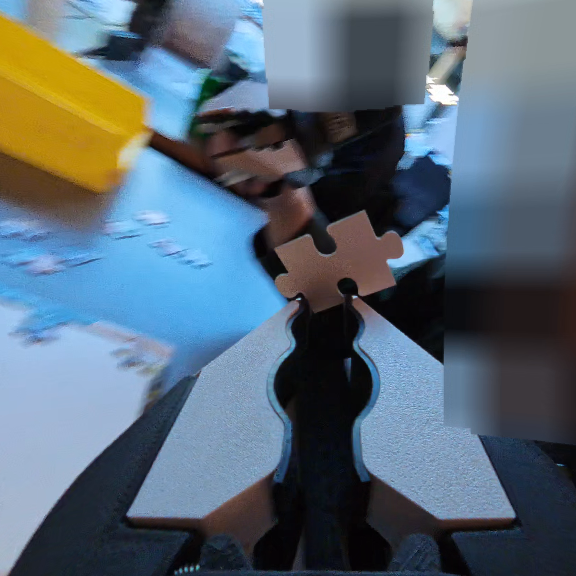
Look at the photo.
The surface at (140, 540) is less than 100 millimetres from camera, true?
Yes
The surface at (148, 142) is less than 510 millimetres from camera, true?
No
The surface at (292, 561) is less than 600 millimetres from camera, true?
Yes
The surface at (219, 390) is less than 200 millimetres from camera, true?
Yes
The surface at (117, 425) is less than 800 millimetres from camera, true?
Yes
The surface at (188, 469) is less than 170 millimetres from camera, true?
Yes
